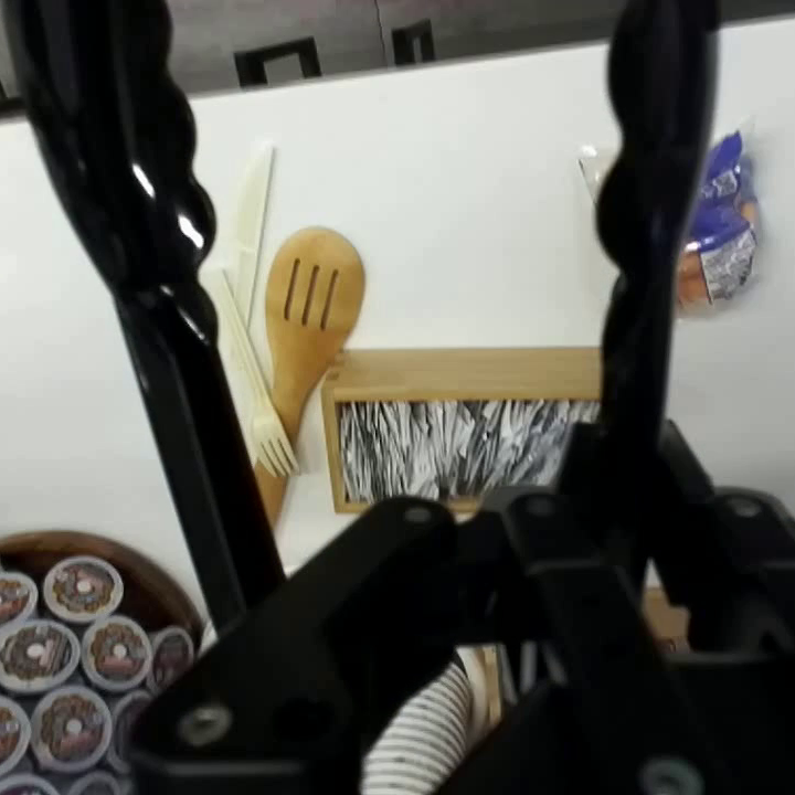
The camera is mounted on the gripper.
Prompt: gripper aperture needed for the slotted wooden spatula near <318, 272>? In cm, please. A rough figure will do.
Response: 5

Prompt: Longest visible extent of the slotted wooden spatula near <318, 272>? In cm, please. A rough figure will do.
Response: 13

